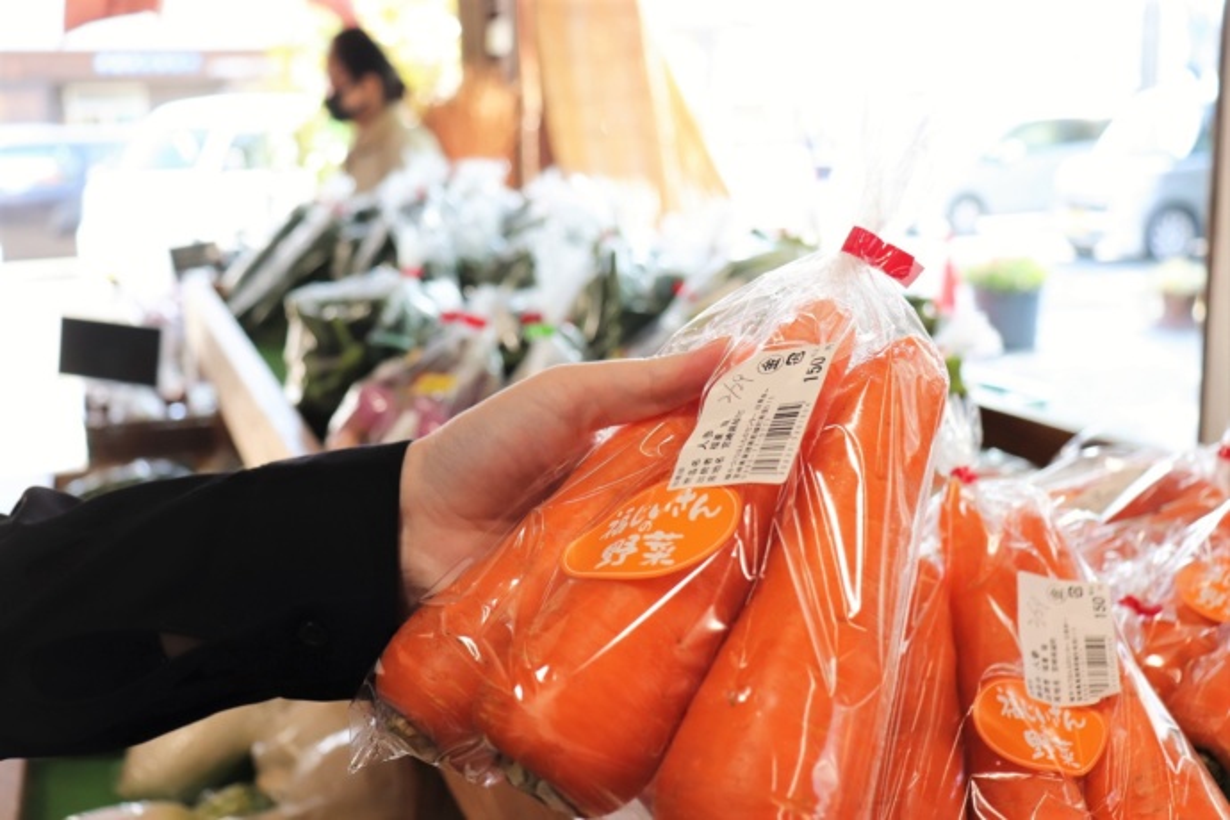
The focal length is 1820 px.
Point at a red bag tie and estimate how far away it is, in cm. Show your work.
Position in the image: (881, 255)
Opposite edges: (847, 236), (917, 275)
Span in the image = sqrt((917 - 847)^2 + (275 - 236)^2) = 80 px
True span: about 2.8 cm
Distance from the camera = focal length * true span / span in the image = 1820 * 2.8 / 80 = 63.7 cm
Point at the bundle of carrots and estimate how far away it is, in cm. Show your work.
Position in the image: (685, 626)
Opposite edges: (471, 776), (942, 364)
Span in the image = sqrt((942 - 471)^2 + (776 - 364)^2) = 626 px
True span: about 19.4 cm
Distance from the camera = focal length * true span / span in the image = 1820 * 19.4 / 626 = 56.4 cm
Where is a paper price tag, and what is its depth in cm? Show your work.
Position in the image: (754, 419)
Opposite edges: (678, 489), (826, 344)
Span in the image = sqrt((826 - 678)^2 + (489 - 344)^2) = 207 px
True span: about 6.5 cm
Distance from the camera = focal length * true span / span in the image = 1820 * 6.5 / 207 = 57.1 cm
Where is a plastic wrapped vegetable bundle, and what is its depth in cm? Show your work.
Position in the image: (626, 564)
Opposite edges: (466, 767), (861, 264)
Span in the image = sqrt((861 - 466)^2 + (767 - 264)^2) = 640 px
True span: about 19.9 cm
Distance from the camera = focal length * true span / span in the image = 1820 * 19.9 / 640 = 56.6 cm
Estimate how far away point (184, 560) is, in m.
0.664
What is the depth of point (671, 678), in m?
0.555
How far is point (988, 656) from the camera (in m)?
0.605
